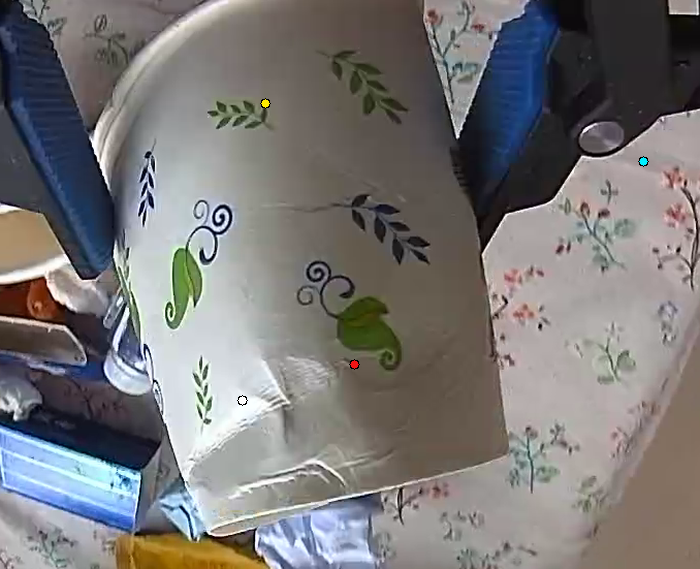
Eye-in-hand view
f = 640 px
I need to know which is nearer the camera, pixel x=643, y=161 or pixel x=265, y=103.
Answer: Pixel x=265, y=103.
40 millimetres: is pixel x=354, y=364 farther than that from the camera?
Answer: Yes.
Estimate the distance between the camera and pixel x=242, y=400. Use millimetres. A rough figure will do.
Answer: 92 millimetres.
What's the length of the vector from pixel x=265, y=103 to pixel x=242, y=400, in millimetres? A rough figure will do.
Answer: 46 millimetres.
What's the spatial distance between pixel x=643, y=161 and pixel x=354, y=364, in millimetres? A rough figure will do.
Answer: 237 millimetres.
